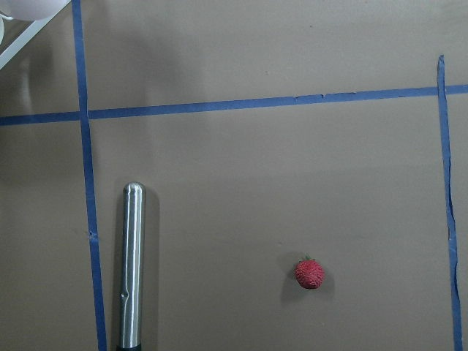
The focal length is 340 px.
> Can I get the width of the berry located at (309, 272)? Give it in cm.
Around 3.1 cm.
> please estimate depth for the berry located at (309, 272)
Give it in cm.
Around 35.3 cm.
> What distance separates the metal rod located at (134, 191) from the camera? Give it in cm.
Around 35.8 cm.
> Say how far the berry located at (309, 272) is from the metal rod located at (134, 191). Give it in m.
Around 0.202 m.
